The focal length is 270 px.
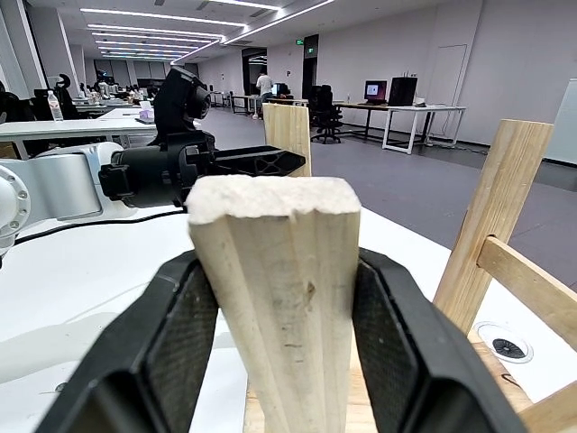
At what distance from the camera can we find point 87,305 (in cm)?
35.0

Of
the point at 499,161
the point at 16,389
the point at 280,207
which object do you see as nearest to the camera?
the point at 280,207

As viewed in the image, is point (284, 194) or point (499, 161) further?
point (499, 161)

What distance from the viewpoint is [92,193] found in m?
0.209

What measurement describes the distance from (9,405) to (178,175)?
0.844ft

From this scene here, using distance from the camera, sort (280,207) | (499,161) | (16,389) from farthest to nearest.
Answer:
1. (16,389)
2. (499,161)
3. (280,207)

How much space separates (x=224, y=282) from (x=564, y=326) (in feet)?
0.601

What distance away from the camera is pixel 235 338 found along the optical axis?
94mm

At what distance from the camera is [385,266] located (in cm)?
7.5

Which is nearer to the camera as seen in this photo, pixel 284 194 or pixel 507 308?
pixel 284 194

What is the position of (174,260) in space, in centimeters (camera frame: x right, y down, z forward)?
(-3.2, 0.8, 7.7)

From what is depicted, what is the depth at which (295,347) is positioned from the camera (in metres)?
0.094

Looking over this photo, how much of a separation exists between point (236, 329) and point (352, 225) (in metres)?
0.051

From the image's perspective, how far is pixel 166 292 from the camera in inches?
2.52

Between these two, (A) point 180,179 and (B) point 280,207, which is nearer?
(B) point 280,207

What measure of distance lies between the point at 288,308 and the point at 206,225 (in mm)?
37

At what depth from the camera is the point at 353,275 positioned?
0.081 meters

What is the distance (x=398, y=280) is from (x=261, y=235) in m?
0.037

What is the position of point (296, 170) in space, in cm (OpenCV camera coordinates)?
(0.7, -5.1, 22.3)

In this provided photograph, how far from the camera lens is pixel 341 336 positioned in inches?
3.67

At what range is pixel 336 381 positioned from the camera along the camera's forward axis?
10.5cm

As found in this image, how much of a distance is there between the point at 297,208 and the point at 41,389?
0.326m

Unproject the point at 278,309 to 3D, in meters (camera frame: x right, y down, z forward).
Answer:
(-0.003, 0.024, 0.085)
